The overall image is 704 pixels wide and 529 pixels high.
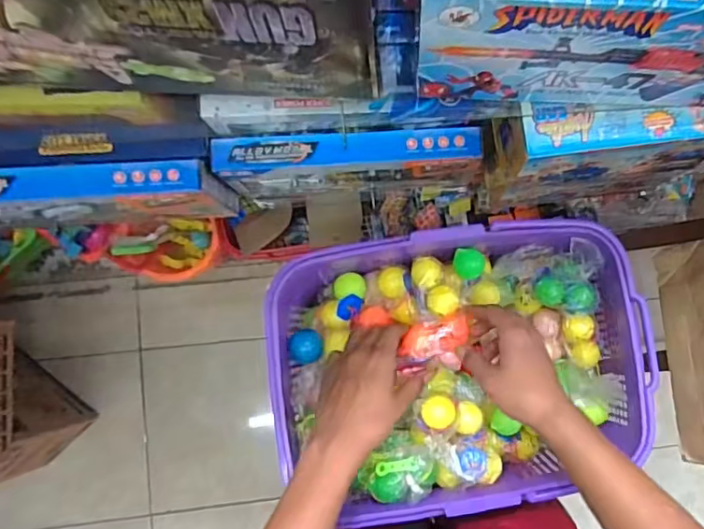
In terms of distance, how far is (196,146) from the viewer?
788 millimetres

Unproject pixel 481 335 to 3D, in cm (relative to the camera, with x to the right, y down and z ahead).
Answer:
(15.3, 8.1, 62.6)

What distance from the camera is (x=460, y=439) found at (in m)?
0.62

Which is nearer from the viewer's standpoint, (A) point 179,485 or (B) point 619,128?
(B) point 619,128

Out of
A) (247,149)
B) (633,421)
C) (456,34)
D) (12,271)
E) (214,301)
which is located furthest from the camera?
(214,301)

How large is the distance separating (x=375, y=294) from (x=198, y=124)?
308 millimetres

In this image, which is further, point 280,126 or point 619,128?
point 280,126

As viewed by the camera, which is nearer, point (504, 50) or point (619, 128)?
point (504, 50)

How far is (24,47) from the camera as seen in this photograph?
56.5 centimetres

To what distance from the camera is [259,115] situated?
72.8cm

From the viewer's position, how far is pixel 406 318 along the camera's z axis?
2.119 ft

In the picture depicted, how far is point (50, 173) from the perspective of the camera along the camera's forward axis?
78.0 cm

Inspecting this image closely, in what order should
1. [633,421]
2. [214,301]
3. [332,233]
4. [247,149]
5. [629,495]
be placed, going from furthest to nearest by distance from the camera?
[214,301] → [332,233] → [247,149] → [633,421] → [629,495]

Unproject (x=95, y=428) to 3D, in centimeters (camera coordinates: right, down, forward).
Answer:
(-57.0, 38.5, 144.2)

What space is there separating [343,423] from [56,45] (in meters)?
0.41

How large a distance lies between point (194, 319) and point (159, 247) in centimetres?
35.2

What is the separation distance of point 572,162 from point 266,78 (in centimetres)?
36.4

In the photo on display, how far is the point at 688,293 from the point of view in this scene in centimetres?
60.7

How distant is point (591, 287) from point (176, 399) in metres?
1.18

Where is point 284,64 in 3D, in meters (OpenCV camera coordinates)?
(-0.055, -0.183, 0.550)

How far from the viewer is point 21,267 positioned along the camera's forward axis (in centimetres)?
138.6

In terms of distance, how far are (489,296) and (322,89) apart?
0.29m

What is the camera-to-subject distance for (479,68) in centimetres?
54.5
